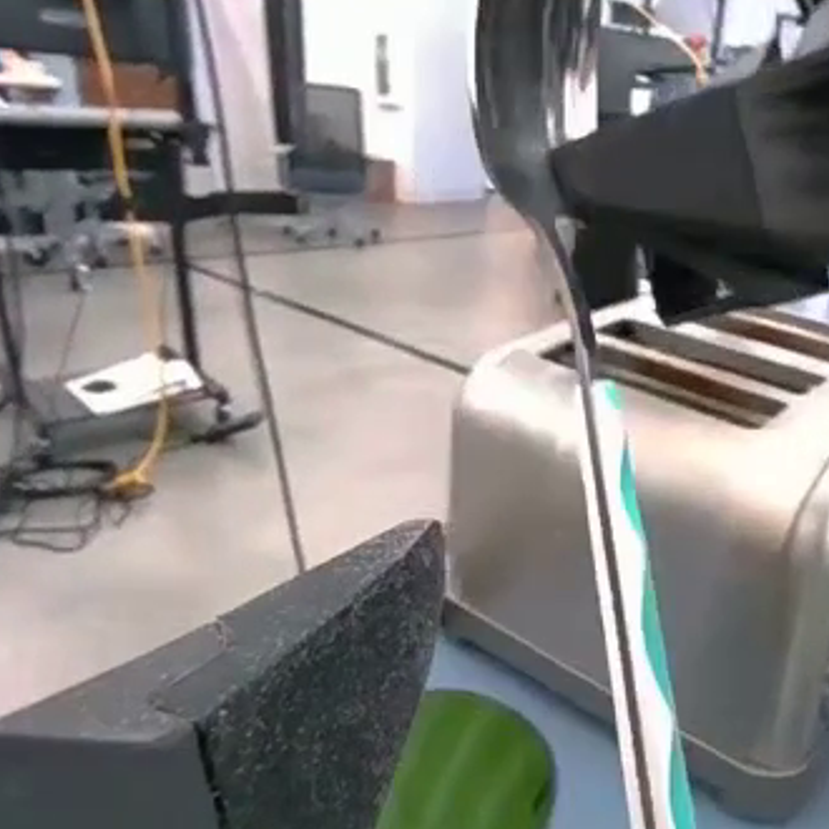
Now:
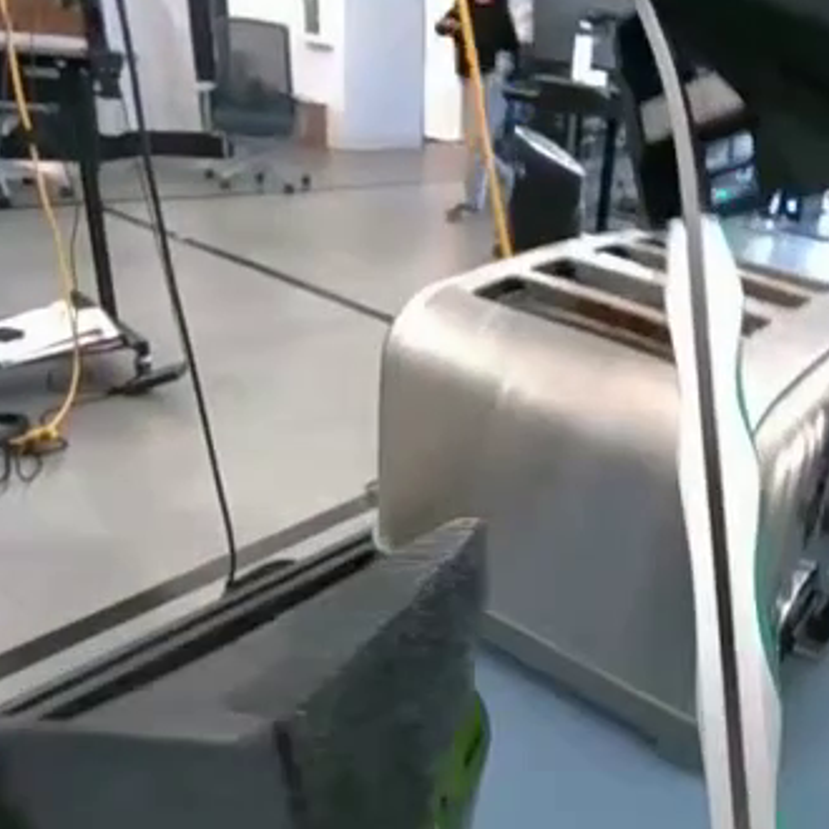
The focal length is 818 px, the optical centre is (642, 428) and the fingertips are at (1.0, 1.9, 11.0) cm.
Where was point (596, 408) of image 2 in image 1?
[653, 464]
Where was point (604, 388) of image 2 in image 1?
[660, 445]
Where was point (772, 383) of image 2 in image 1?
[828, 439]
